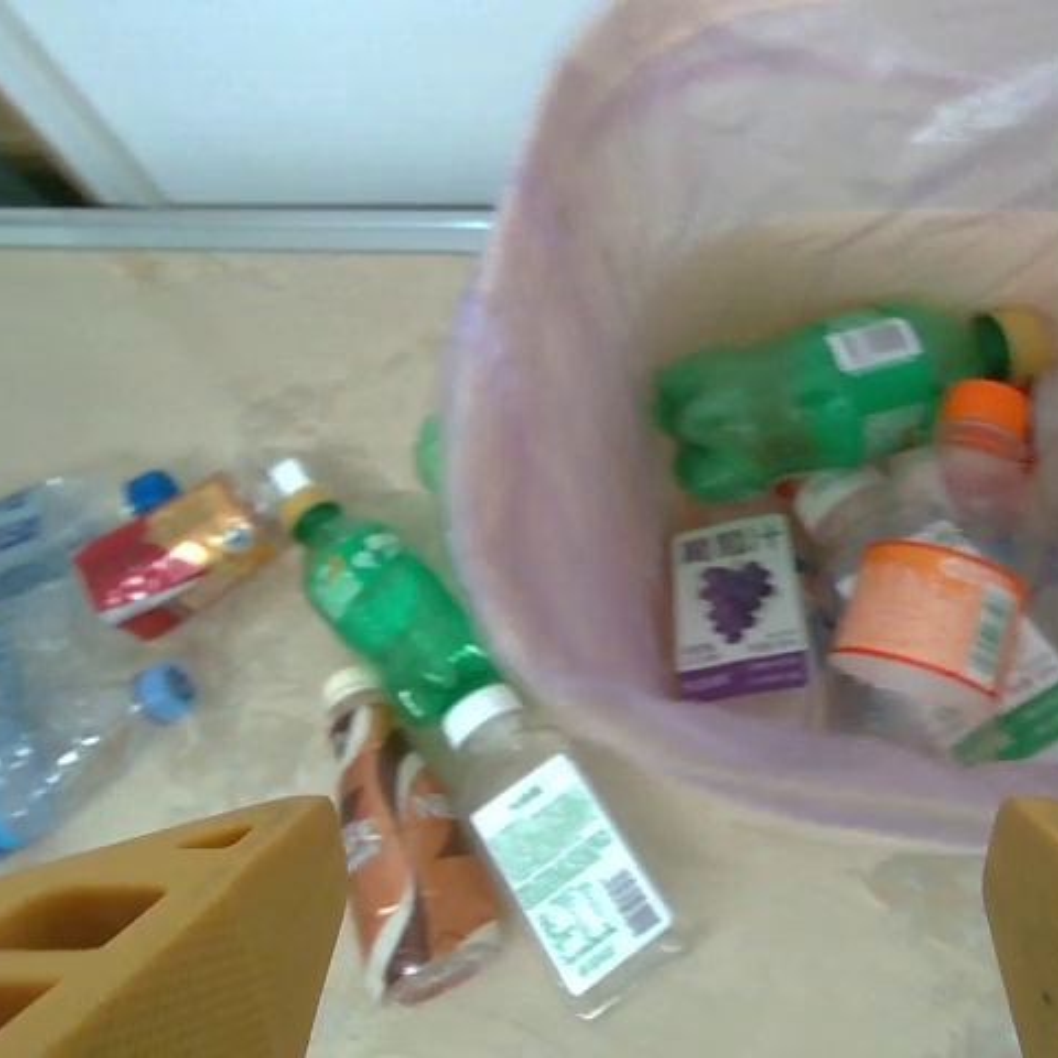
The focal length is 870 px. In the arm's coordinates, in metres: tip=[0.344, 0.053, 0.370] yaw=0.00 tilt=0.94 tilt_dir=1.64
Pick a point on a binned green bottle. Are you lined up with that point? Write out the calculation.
Binned green bottle: pixel (843, 391)
Going straight down, the gripper lands at: (738, 938)
Offset right in the image: about 0.050 m
Offset up in the image: about 0.184 m
Image right, in the arm's axes = (cos(yaw), sin(yaw)) = (cos(0.00), sin(0.00)) = (1.000, 0.000)
Image up, in the arm's axes = (-sin(yaw), cos(yaw)) = (0.000, 1.000)
Move = offset right * image right + offset up * image up = 0.050 * (1.000, 0.000) + 0.184 * (0.000, 1.000) = (0.050, 0.184) m
Target = tip + move = (0.344, 0.053) + (0.050, 0.184) = (0.394, 0.237) m
Distance to move = sqrt(0.050^2 + 0.184^2) = 0.191 m
Lined up (within 0.02 m)? 0.191 >= 0.02, so no
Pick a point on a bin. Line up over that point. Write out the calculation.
Bin: pixel (743, 166)
Going straight down, the gripper lands at: (738, 938)
Offset right in the image: about 0.016 m
Offset up in the image: about 0.245 m
Image right, in the arm's axes = (cos(yaw), sin(yaw)) = (cos(0.00), sin(0.00)) = (1.000, 0.000)
Image up, in the arm's axes = (-sin(yaw), cos(yaw)) = (0.000, 1.000)
Move = offset right * image right + offset up * image up = 0.016 * (1.000, 0.000) + 0.245 * (0.000, 1.000) = (0.016, 0.245) m
Target = tip + move = (0.344, 0.053) + (0.016, 0.245) = (0.360, 0.298) m
Distance to move = sqrt(0.016^2 + 0.245^2) = 0.246 m
Already lined up (within 0.02 m)? 0.246 >= 0.02, so no
